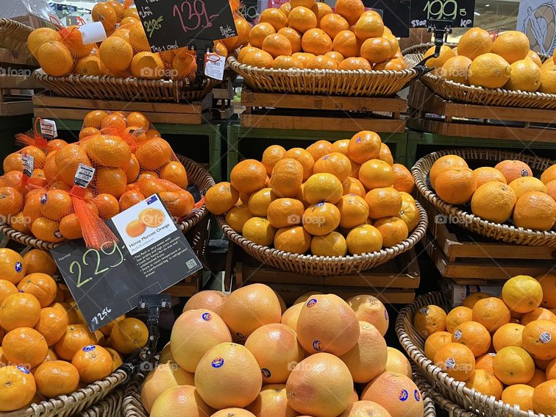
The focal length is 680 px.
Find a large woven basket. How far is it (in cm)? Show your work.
Position in the image: (184, 225)
Edges: (6, 236), (213, 183)
Apparent size = √((213 - 6)² + (236 - 183)²) = 214 px
Actual size ≈ 38.4 cm
Distance from the camera = focal length × actual size / apparent size = 680 × 38.4 / 214 = 122.0 cm
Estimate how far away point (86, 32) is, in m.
1.31
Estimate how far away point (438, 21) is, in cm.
135.9
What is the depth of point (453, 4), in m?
1.35
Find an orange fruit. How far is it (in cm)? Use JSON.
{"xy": [9, 388], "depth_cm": 92.8}
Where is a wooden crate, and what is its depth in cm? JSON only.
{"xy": [501, 120], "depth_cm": 139.7}
